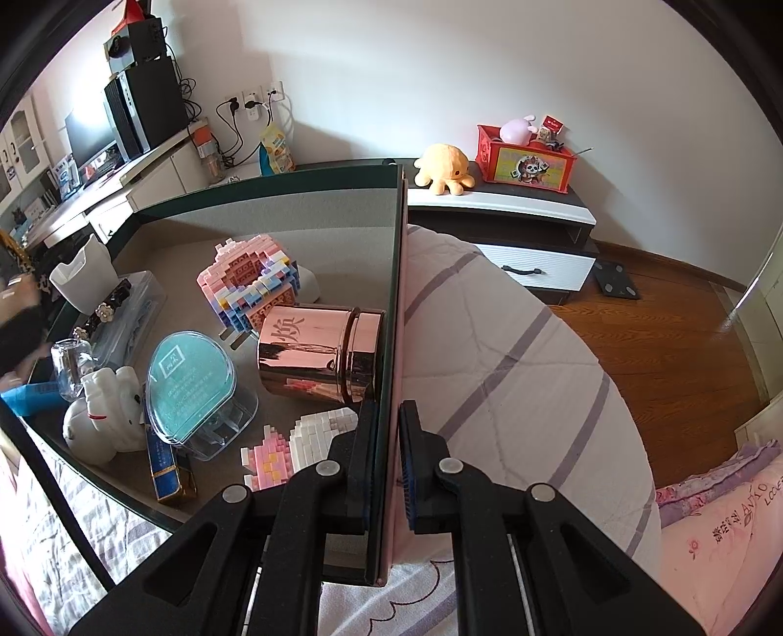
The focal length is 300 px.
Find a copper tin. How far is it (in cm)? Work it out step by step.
Location: (316, 352)
Edge pixels: (312, 397), (323, 306)
Size in pixels = sqrt((323 - 312)**2 + (397 - 306)**2) = 92 px
True size ~ 4.0 cm
Distance = focal length * true size / size in pixels = 300 * 4.0 / 92 = 13.0 cm
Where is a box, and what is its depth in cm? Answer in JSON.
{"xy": [537, 166], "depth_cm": 82.0}
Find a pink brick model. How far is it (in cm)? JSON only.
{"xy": [267, 460], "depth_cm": 11.0}
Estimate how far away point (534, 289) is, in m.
1.036
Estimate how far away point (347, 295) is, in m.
0.193
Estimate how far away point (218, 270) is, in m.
0.142
